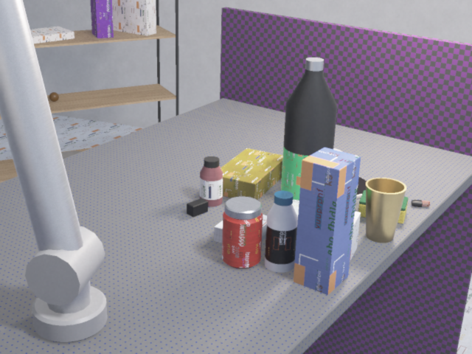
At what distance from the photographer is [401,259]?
1827 millimetres

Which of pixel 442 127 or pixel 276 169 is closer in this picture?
pixel 276 169

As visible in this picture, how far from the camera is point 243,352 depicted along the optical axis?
93.1cm

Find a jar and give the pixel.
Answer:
(242, 232)

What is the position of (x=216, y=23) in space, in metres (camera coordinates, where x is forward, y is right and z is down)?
(3.832, -0.108, -0.848)

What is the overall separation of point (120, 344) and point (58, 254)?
6.05 inches

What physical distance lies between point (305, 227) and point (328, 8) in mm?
2757

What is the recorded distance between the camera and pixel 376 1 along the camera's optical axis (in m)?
3.518

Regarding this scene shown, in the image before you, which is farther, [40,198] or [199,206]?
[199,206]

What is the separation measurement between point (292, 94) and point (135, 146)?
0.564 metres

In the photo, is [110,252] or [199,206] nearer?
[110,252]

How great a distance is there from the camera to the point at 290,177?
120.8cm

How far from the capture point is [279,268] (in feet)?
3.673

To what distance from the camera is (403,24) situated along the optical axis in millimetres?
3519

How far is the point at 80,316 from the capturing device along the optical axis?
936 millimetres

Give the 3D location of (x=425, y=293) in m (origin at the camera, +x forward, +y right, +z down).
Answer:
(1.817, 0.497, 0.305)

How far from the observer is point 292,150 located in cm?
118.7

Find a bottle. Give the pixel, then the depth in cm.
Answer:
[211, 181], 131.8 cm

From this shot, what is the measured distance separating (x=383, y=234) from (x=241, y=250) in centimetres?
27.3
